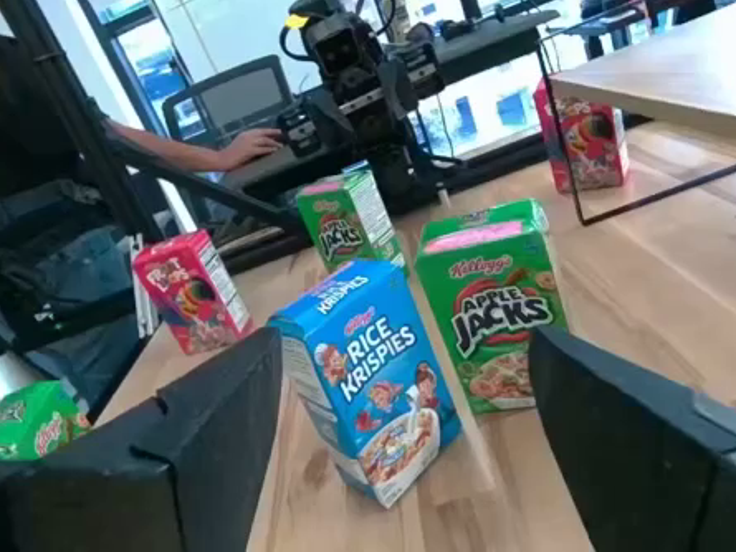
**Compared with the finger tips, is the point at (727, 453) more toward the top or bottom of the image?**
bottom

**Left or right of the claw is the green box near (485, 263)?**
right

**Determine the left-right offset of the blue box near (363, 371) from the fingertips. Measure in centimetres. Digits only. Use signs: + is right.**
-0.9

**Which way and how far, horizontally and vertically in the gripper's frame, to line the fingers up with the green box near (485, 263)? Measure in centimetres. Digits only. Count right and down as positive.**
(5.7, 5.1)

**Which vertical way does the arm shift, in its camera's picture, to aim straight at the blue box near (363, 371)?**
down

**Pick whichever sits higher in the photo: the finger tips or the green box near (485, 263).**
the green box near (485, 263)

